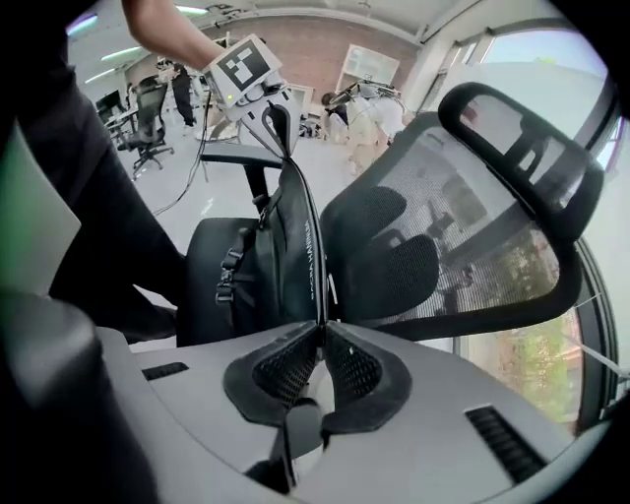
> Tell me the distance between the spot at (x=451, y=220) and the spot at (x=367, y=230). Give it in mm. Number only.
188
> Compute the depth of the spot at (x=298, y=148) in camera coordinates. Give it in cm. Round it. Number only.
187
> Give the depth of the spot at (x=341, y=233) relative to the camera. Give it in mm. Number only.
430
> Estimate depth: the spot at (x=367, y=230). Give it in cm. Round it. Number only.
36
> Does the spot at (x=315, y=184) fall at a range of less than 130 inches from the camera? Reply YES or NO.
YES
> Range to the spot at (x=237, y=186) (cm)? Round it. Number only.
125
